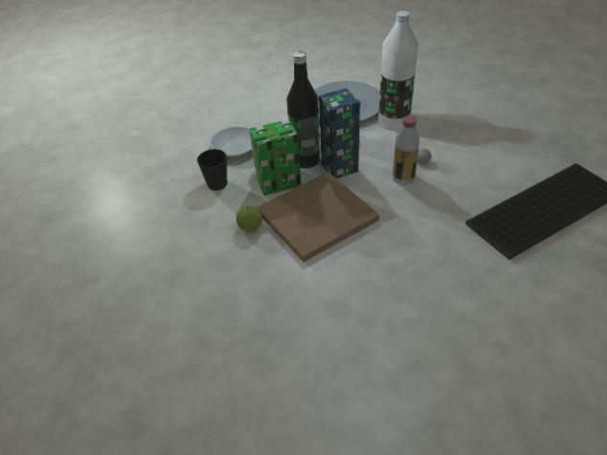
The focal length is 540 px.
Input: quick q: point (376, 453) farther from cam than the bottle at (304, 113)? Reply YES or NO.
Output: NO
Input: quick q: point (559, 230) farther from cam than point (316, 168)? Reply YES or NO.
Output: NO
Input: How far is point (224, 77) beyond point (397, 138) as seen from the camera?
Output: Relative to point (397, 138), point (224, 77) is further back by 0.49 meters.
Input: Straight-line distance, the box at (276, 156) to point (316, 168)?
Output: Between the box at (276, 156) and point (316, 168), the distance is 0.17 meters.
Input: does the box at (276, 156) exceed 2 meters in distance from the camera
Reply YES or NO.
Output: NO
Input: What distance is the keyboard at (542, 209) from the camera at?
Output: Looking through the camera, the keyboard at (542, 209) is about 1.22 meters away.
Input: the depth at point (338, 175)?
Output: The image puts point (338, 175) at a depth of 1.35 meters.
